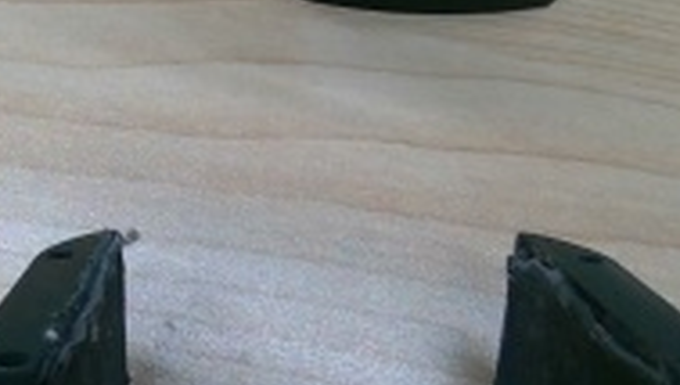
> Does point (469, 271) or point (519, 372) sit farther from the camera?
Point (469, 271)
> the camera and point (250, 12) less than 0.3 metres apart? Yes or no?
Yes
> What distance separates point (174, 156) from the camera in meters?
0.130 metres
> is point (566, 354) nearer to camera compared to point (116, 70)
Yes or no?
Yes
> From the camera, how far is point (300, 120) in meters?
0.137 metres
